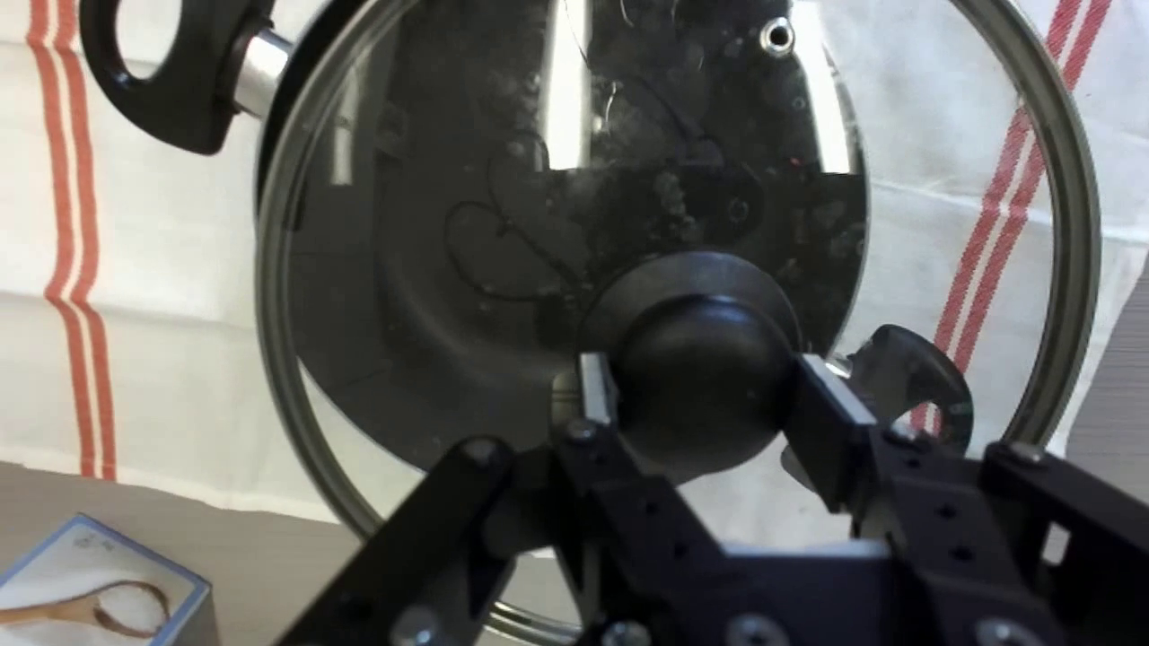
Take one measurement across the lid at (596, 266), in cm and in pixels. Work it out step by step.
True size ≈ 25.4 cm
Opposite edges: (258, 266), (1096, 266)
Apparent size = 1096 - 258 = 838 px
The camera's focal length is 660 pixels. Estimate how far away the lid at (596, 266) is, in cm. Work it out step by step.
Depth = focal length × true size / apparent size = 660 × 25.4 / 838 = 20.0 cm
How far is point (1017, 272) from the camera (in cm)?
36.8
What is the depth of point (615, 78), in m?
0.19
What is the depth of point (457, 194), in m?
0.20
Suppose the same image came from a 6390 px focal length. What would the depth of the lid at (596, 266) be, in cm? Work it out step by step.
Depth = focal length × true size / apparent size = 6390 × 25.4 / 838 = 193.7 cm
